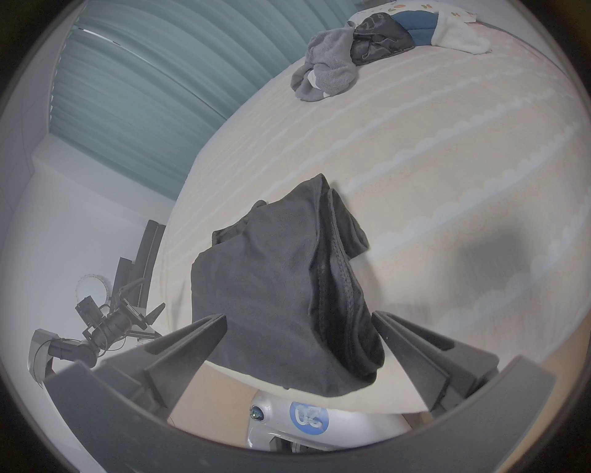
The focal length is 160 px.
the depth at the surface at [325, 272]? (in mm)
135 mm.
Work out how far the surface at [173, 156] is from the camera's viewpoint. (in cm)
151.6 cm.
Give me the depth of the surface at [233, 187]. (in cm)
35.4 cm.
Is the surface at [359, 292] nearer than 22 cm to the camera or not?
Yes.
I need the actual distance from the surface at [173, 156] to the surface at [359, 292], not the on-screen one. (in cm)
230.4 cm.
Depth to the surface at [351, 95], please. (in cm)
22.0 cm.
